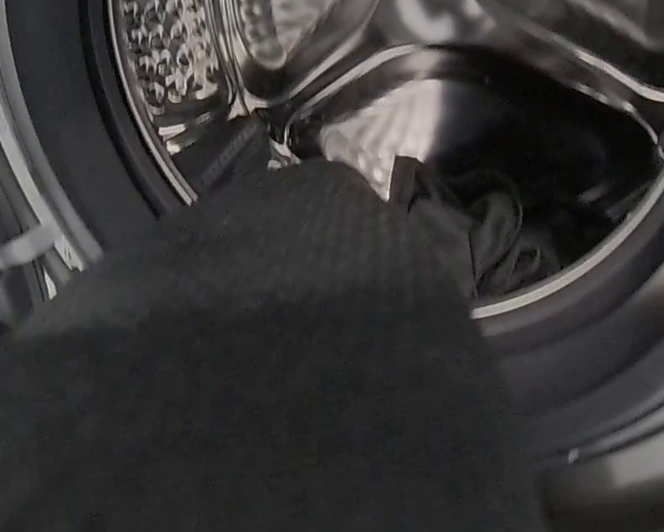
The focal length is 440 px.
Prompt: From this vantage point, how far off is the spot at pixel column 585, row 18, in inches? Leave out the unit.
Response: 11.2

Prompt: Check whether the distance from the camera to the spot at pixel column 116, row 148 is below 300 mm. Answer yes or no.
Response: yes

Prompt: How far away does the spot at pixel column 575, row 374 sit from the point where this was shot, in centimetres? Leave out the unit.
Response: 15.2

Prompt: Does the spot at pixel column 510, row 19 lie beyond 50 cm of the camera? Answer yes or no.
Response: no

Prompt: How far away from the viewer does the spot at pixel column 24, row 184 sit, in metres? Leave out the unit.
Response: 0.232

